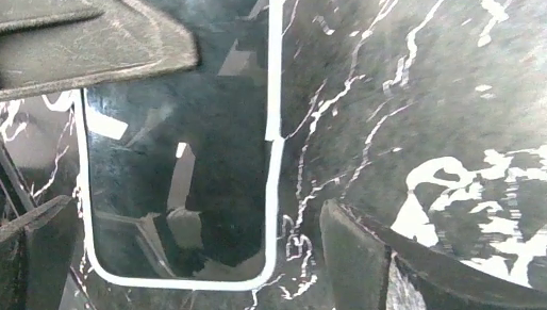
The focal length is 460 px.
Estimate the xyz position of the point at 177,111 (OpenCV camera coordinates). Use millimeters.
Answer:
(-36, -16, 166)

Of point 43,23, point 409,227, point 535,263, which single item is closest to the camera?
point 43,23

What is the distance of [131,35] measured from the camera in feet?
0.499

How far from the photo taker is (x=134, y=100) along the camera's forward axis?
16.5 centimetres

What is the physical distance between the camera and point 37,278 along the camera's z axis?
4.36 inches

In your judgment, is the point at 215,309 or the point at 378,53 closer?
the point at 378,53

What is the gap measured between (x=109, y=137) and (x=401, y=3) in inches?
5.21

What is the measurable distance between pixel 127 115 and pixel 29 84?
3.5 cm

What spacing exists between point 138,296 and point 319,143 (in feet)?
0.502

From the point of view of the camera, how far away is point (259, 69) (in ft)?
0.536

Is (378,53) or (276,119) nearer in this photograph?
(276,119)

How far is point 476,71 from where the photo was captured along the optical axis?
0.596 feet

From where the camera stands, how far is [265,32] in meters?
0.160

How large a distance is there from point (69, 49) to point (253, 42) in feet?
0.209

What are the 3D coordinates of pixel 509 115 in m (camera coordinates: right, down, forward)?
(0.084, -0.014, 0.174)

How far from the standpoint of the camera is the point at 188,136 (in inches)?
6.64

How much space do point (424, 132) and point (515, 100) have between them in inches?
1.30

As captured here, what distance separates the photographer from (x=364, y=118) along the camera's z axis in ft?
0.672

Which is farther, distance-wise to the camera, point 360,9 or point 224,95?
point 360,9

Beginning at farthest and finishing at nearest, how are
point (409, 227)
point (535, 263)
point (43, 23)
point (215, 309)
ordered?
point (215, 309) > point (409, 227) > point (535, 263) > point (43, 23)

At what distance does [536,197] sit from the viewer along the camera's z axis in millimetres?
168

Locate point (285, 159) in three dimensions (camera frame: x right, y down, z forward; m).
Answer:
(0.005, 0.002, 0.226)

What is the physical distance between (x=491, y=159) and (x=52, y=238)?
15.1 centimetres
